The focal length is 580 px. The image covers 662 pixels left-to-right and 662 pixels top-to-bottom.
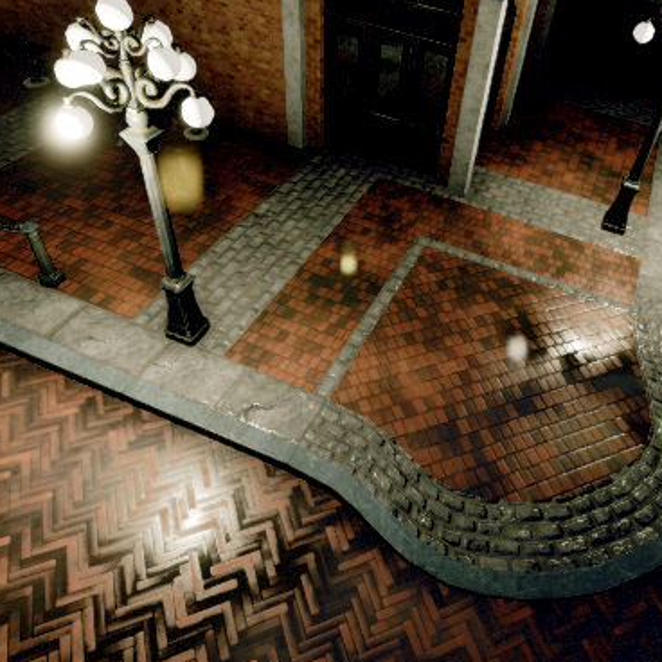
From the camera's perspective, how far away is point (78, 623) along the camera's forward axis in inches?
206

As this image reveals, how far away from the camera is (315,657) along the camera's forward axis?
16.3ft

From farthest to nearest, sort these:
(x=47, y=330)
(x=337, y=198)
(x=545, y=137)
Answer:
1. (x=545, y=137)
2. (x=337, y=198)
3. (x=47, y=330)

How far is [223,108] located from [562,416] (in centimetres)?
793

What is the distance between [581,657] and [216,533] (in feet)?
11.3

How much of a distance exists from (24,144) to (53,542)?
6904 mm

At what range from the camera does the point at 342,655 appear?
4965 millimetres

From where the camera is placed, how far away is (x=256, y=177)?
31.4ft

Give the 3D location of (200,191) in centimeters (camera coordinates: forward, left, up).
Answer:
(925, 195, 218)

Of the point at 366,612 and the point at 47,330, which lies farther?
the point at 47,330

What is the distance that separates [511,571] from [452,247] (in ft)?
15.3

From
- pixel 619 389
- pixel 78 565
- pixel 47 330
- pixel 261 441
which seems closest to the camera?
pixel 78 565

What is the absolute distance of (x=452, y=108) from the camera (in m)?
8.51

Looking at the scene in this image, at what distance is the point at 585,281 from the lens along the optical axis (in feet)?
26.1

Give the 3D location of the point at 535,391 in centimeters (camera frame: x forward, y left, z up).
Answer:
(666, -247, -72)

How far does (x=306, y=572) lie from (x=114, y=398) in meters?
2.89

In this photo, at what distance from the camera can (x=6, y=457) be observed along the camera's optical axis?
20.6ft

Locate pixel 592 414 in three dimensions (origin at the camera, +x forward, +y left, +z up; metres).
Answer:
(6.50, -3.12, -0.99)

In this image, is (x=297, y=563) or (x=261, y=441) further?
(x=261, y=441)

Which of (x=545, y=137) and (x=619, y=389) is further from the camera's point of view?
(x=545, y=137)

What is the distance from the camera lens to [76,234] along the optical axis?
8480mm

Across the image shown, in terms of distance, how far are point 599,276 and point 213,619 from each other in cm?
656

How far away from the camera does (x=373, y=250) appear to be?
328 inches
